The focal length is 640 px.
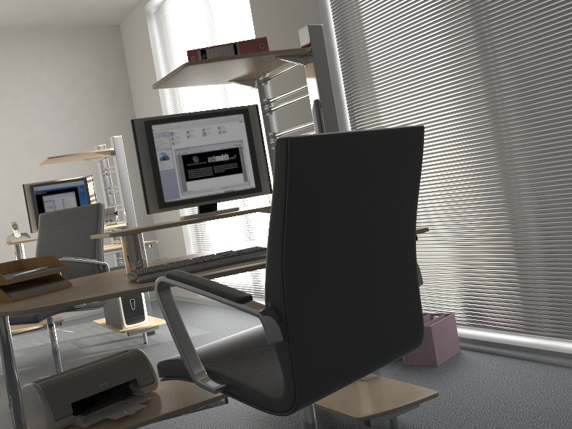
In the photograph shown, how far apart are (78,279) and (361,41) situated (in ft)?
6.96

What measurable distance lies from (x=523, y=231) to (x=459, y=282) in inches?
20.2

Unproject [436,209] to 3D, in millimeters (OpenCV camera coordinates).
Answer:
(793, -27, 3395)

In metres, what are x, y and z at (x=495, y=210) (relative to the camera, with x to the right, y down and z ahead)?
(0.99, -0.02, 3.06)

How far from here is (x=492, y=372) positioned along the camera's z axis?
9.33 feet

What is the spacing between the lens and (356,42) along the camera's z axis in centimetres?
372

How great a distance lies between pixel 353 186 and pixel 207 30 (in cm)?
448

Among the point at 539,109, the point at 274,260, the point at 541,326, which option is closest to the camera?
the point at 274,260

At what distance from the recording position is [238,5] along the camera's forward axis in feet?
15.8

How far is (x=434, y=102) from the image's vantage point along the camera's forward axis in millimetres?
3274

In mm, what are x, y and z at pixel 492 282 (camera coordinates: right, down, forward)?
(1007, 332, 3153)

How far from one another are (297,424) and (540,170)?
1.50m

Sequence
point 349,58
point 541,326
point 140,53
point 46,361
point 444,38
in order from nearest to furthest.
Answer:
point 541,326
point 444,38
point 349,58
point 46,361
point 140,53

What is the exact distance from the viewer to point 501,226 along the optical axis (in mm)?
3043

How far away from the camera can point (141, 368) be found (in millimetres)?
2361

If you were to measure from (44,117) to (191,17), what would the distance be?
200cm

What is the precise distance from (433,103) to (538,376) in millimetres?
1407

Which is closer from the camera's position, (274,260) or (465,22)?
(274,260)

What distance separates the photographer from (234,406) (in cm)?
297

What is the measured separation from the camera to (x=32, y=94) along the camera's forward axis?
6.42m

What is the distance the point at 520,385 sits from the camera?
262cm

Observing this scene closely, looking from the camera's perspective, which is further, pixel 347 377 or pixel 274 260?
pixel 347 377
